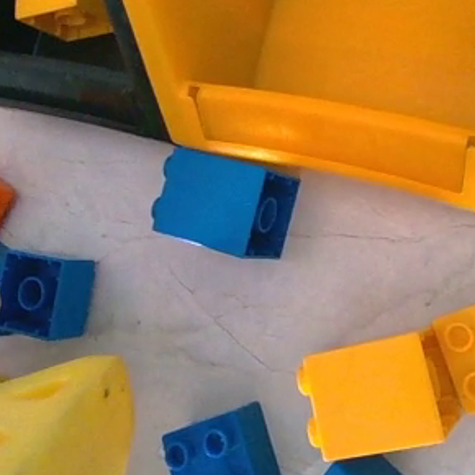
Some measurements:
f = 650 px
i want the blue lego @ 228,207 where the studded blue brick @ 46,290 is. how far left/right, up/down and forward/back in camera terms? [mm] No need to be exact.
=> 77 mm to the left; 36 mm down; 33 mm forward.
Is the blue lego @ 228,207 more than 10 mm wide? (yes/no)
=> Yes.
